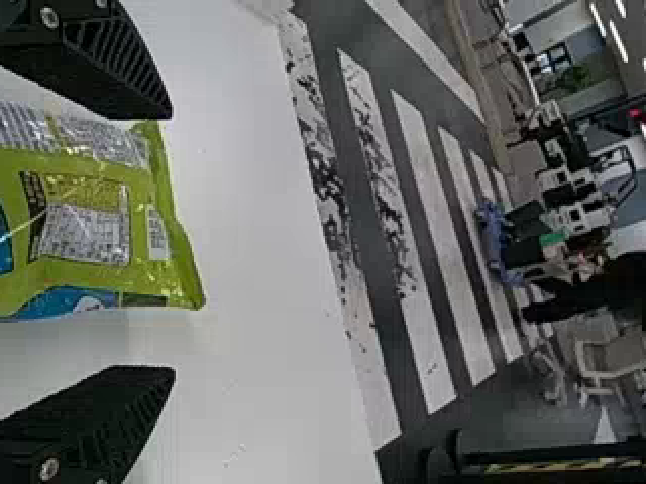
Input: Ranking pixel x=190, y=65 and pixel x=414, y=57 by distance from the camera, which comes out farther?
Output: Pixel x=414, y=57.
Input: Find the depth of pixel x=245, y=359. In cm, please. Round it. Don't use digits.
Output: Forty-three centimetres.
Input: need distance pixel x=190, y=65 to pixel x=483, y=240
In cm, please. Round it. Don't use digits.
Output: Four hundred three centimetres.
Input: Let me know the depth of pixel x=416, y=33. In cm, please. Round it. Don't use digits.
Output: Four hundred sixty-two centimetres.
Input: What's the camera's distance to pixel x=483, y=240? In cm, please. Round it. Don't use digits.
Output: Four hundred sixteen centimetres.
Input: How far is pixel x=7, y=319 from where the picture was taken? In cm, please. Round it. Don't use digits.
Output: Twenty-six centimetres.
